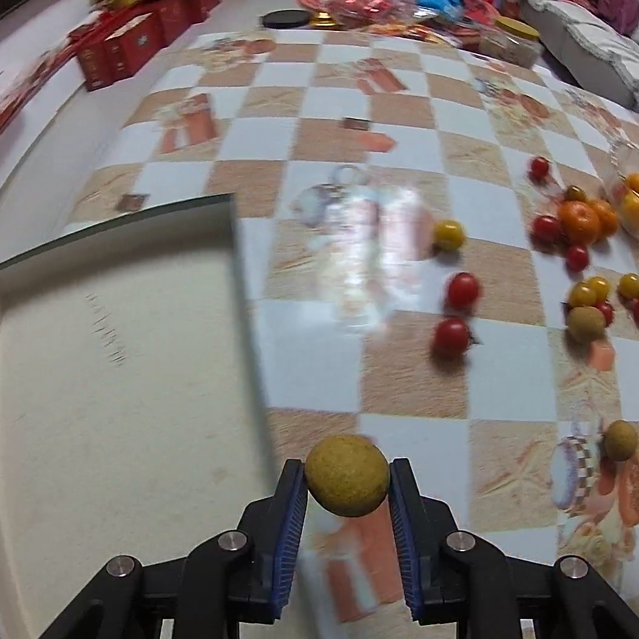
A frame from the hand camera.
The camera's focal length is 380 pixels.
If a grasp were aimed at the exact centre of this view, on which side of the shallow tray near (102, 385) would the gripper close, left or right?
right

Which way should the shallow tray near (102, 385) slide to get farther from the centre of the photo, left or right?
left

